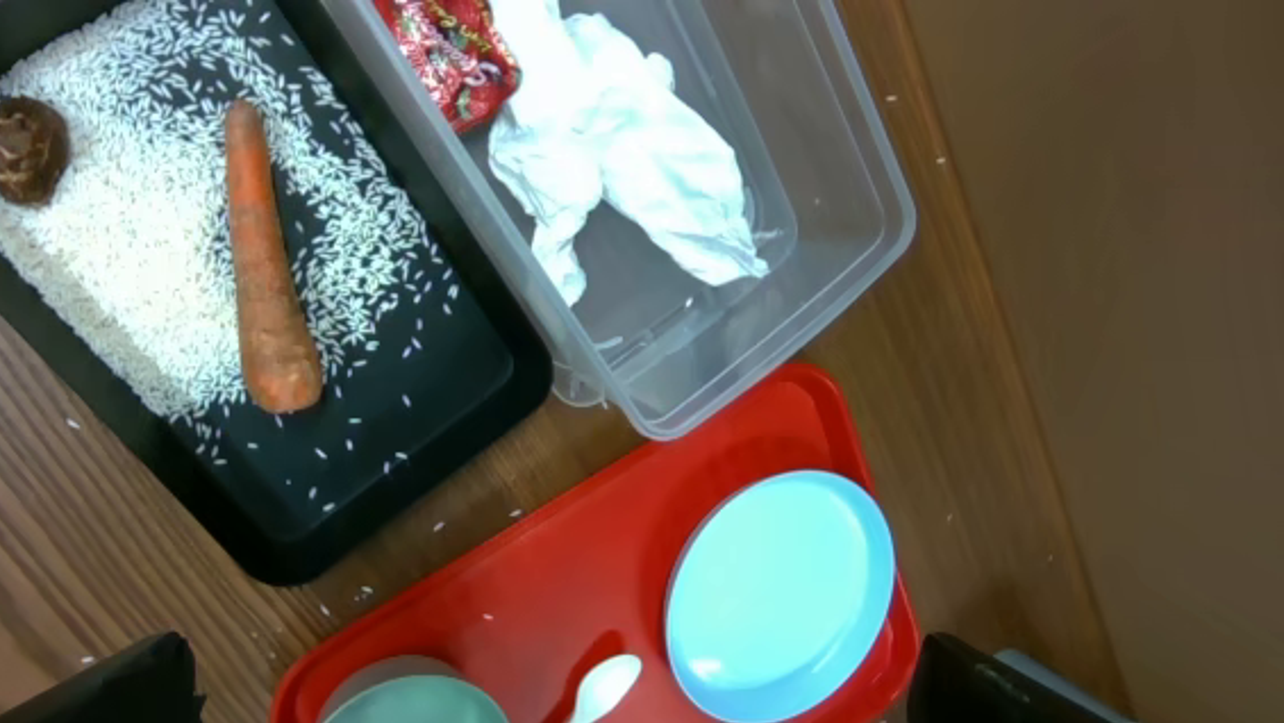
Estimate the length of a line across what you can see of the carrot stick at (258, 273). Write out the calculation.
True span ~ 13.0 cm
Edge pixels: (225, 136), (291, 410)
Span in the image = sqrt((291 - 225)**2 + (410 - 136)**2) = 282 px
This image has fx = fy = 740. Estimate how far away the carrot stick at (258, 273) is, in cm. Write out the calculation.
Depth = focal length * true span / span in the image = 740 * 13.0 / 282 = 34.1 cm
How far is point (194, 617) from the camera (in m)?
0.390
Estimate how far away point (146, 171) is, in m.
0.338
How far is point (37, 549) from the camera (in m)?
0.358
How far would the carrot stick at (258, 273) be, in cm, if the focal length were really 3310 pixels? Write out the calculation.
Depth = focal length * true span / span in the image = 3310 * 13.0 / 282 = 152.6 cm
